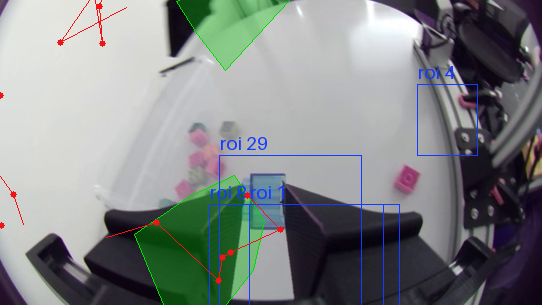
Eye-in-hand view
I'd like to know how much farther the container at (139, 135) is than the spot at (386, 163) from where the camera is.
81 millimeters
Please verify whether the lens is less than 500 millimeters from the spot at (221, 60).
Nope
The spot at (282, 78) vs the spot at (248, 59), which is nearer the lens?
The spot at (282, 78)
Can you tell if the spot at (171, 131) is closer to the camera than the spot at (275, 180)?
Nope
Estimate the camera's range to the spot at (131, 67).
575 millimeters
